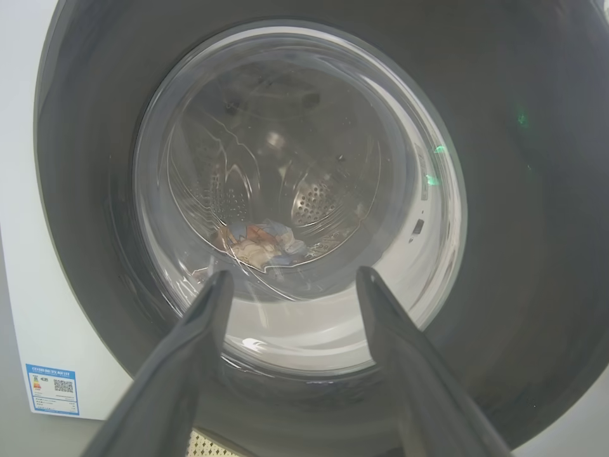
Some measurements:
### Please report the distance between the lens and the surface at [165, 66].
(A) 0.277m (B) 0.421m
A

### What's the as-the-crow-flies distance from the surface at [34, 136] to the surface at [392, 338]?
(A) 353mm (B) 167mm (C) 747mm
A

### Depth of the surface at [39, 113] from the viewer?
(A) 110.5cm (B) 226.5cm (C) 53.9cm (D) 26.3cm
D

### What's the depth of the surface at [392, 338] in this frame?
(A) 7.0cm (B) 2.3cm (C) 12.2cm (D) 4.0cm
A

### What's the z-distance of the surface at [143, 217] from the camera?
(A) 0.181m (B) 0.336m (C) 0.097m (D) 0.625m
B

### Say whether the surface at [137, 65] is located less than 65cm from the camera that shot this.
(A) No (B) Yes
B

